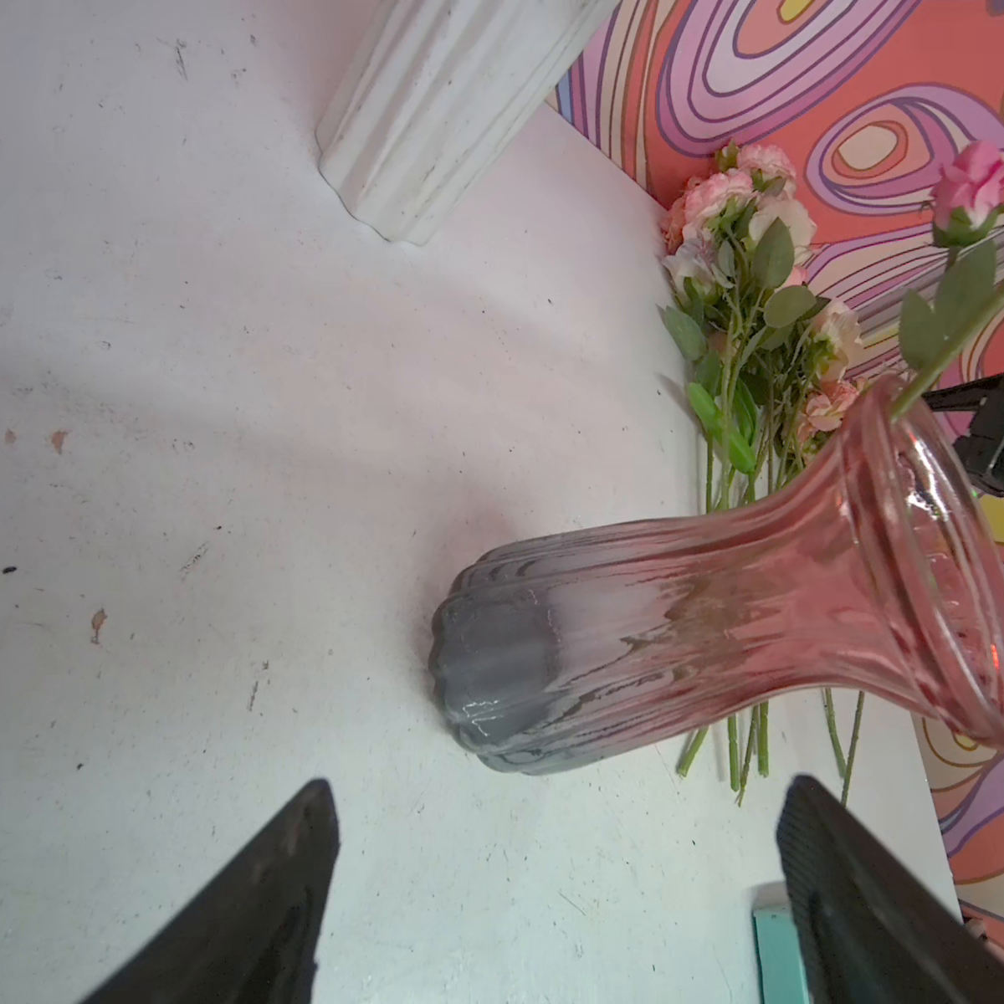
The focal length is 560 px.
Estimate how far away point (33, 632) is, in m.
0.18
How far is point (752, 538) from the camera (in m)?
0.17
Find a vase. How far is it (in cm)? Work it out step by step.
Position in the image: (607, 636)
Endpoints: (494, 767), (995, 546)
Apparent size = √((995 - 494)² + (767 - 546)²) = 548 px
True size ≈ 20.9 cm
Distance from the camera = focal length · true size / apparent size = 560 · 20.9 / 548 = 21.4 cm
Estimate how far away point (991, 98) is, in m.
0.59
